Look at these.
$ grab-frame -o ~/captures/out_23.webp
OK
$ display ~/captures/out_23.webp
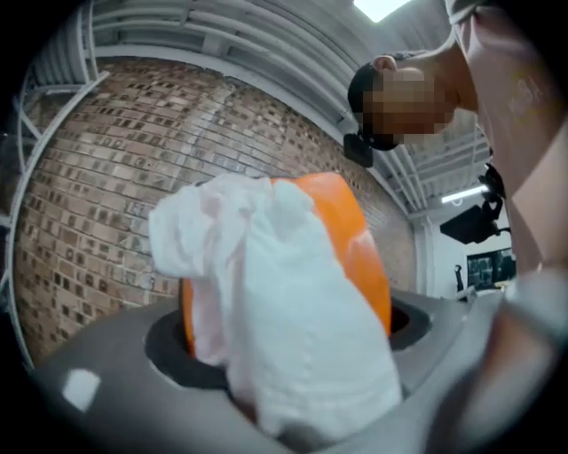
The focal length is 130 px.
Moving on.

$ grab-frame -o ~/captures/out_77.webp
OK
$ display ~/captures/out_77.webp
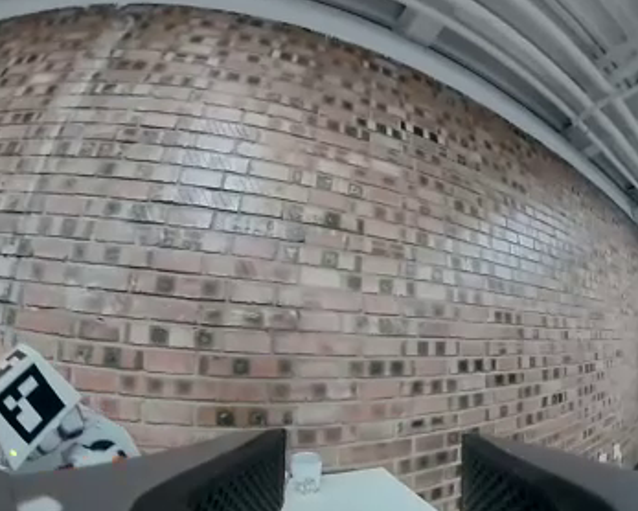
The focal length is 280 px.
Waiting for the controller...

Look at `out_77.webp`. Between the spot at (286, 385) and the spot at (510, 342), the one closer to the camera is the spot at (286, 385).
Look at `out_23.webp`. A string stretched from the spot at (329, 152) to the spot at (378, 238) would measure 1015 millimetres.
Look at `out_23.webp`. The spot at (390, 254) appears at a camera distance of 1426 millimetres.
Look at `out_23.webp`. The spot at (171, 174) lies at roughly 408 millimetres from the camera.
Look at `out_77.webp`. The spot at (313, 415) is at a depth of 641 millimetres.
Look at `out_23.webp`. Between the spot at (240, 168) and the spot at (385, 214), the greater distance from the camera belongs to the spot at (385, 214).
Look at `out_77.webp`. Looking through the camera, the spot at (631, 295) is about 1331 millimetres away.
